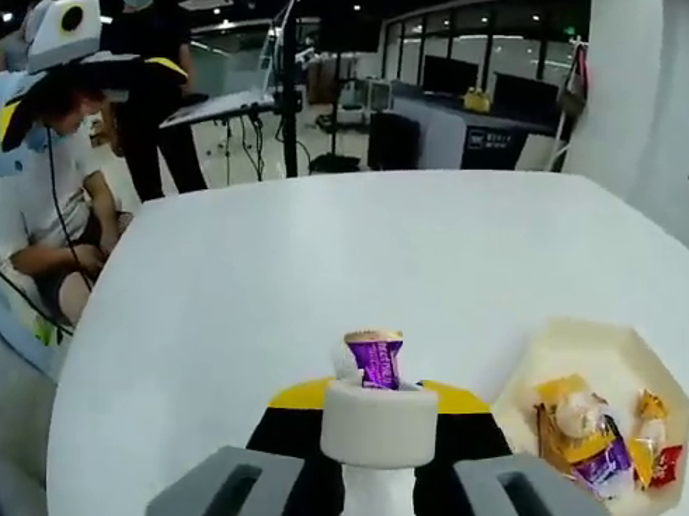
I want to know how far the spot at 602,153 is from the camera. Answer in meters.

1.492 m

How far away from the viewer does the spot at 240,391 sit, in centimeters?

19.8 cm

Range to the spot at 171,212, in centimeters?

42.8 cm

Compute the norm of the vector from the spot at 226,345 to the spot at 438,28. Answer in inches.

219.2 in

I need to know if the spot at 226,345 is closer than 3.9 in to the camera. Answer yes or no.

no

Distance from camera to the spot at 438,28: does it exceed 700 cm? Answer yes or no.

no

